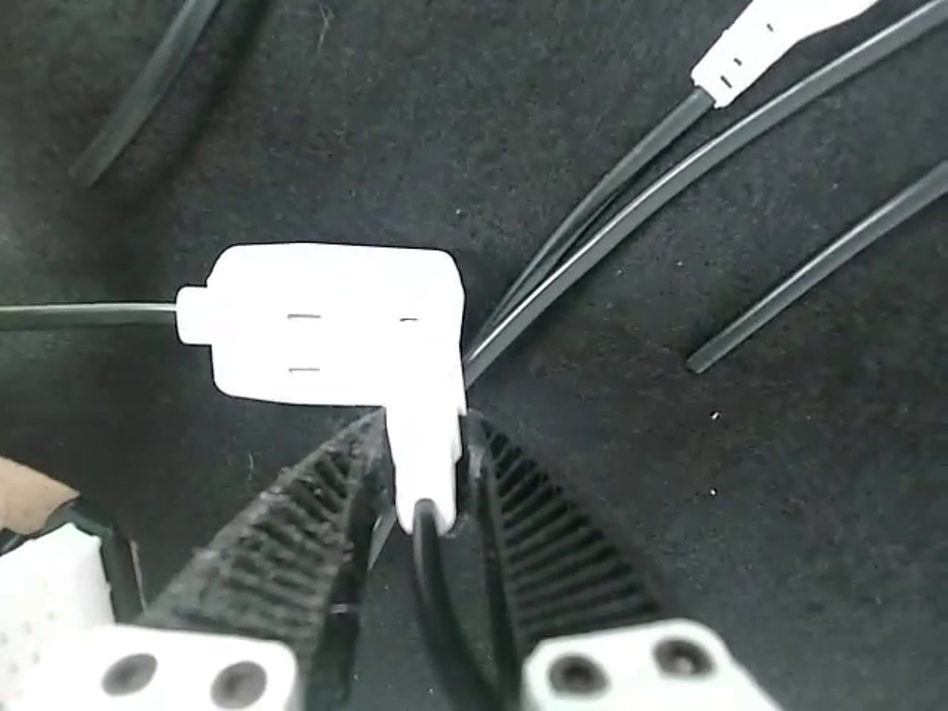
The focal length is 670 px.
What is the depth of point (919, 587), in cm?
16.7
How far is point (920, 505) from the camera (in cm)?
15.8
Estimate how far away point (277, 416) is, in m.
0.163
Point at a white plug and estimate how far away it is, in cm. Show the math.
Location: (307, 325)
Endpoints: (215, 380), (464, 393)
Span in the image = √((464 - 215)² + (393 - 380)²) = 249 px
Physical span ≈ 4.9 cm
Distance from the camera = focal length · physical span / span in the image = 670 · 4.9 / 249 = 13.2 cm
